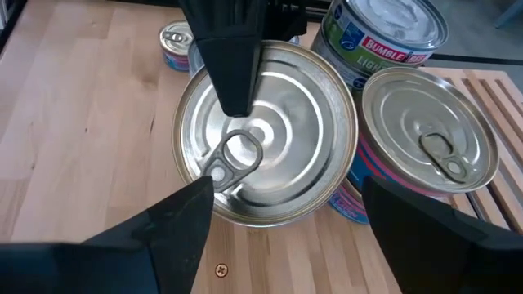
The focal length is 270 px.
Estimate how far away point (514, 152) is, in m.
0.285
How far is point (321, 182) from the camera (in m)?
0.121
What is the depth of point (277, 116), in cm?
12.6
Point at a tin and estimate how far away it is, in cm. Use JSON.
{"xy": [300, 122], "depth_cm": 12.4}
